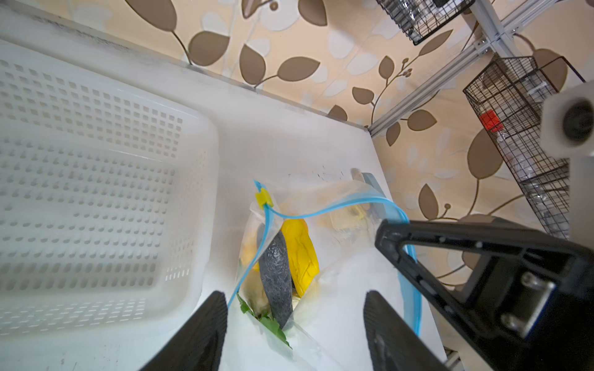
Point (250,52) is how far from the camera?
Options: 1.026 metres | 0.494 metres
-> 0.494 metres
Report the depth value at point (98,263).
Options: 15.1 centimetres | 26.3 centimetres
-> 26.3 centimetres
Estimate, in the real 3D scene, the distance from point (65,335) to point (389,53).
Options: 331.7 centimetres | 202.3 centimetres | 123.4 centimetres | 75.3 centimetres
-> 75.3 centimetres
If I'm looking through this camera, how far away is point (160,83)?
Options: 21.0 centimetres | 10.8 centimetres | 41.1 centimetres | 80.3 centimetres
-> 41.1 centimetres
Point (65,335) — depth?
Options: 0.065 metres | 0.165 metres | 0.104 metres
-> 0.165 metres
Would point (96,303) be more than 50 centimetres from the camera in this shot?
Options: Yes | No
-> No
